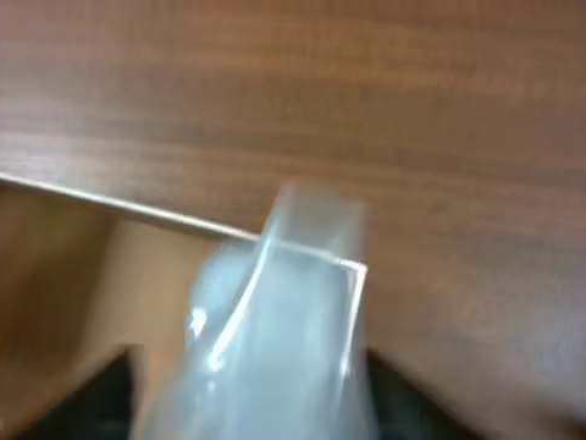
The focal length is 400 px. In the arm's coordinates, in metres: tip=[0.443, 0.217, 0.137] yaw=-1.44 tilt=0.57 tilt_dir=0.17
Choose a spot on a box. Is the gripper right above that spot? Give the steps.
Box: pixel (34, 274)
Spot straight below the gripper: (264, 310)
Error right in the picture ≈ -0.139 m
Error up in the picture ≈ 0.019 m
Picture right, in the arm's axes = (cos(yaw), sin(yaw)) = (cos(-1.44), sin(-1.44)) = (0.130, -0.991)
Picture up, in the arm's axes = (-sin(yaw), cos(yaw)) = (0.991, 0.130)
Move = error right × picture right + error up × picture up = -0.139 × (0.130, -0.991) + 0.019 × (0.991, 0.130) = (0.001, 0.140) m
Goal = tip + move = (0.443, 0.217) + (0.001, 0.140) = (0.444, 0.357) m
Distance to move = √(0.001² + 0.140²) = 0.140 m
Lined up (within 0.02 m)? 0.140 ≥ 0.02, so no
